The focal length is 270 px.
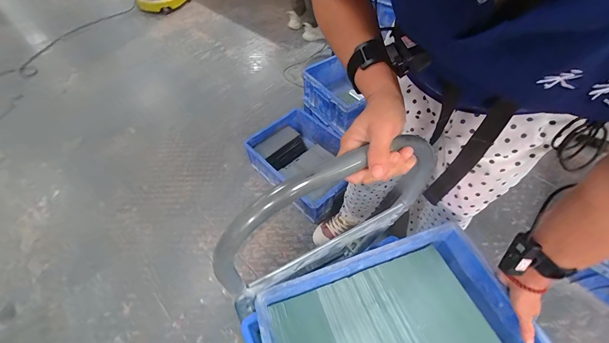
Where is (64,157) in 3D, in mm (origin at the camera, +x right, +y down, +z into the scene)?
(-1146, -66, 1273)

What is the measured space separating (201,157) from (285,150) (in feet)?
1.50

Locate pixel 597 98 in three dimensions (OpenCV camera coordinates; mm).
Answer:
(237, -58, 215)

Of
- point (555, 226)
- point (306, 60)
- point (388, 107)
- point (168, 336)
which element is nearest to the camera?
point (388, 107)

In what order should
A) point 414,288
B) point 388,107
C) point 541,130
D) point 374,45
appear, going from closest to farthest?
point 388,107 → point 374,45 → point 541,130 → point 414,288

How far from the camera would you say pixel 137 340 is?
87.7cm

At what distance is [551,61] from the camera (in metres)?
0.20

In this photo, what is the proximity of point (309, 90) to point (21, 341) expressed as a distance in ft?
4.64

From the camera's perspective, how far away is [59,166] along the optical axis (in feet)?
4.05

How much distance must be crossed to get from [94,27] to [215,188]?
195.3cm

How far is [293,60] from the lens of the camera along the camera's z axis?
1.94 meters

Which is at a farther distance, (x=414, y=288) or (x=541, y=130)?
(x=414, y=288)

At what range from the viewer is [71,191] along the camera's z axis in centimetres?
122.3

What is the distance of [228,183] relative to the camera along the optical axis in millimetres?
1287

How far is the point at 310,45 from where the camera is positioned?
199.5 centimetres

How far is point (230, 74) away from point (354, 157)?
5.700 feet

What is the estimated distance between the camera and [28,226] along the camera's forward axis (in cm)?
107.1

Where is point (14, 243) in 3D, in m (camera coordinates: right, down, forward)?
(-1.172, 0.289, 1.076)

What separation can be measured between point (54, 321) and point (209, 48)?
1799mm

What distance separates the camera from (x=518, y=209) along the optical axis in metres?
1.11

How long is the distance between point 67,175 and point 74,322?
0.67 metres

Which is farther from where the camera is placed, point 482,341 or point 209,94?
point 209,94

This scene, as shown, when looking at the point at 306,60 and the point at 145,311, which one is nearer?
the point at 145,311
